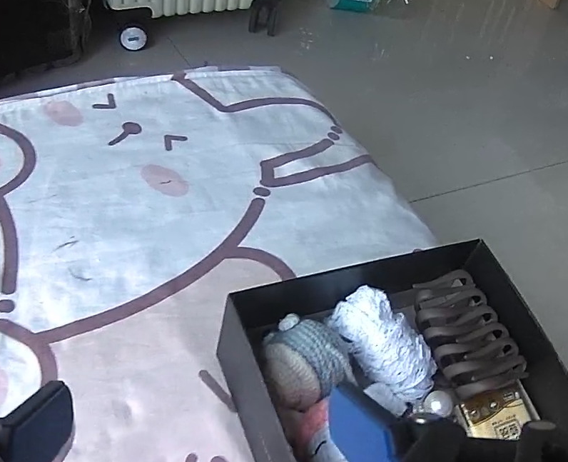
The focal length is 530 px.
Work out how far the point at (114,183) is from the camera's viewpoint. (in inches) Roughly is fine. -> 17 in
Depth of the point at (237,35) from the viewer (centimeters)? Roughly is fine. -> 101 cm
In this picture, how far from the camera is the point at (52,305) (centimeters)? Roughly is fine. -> 34 cm
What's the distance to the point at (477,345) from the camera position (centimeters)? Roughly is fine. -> 33 cm
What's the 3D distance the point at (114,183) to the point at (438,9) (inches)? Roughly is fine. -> 47 in
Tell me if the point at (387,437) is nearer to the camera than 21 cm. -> Yes
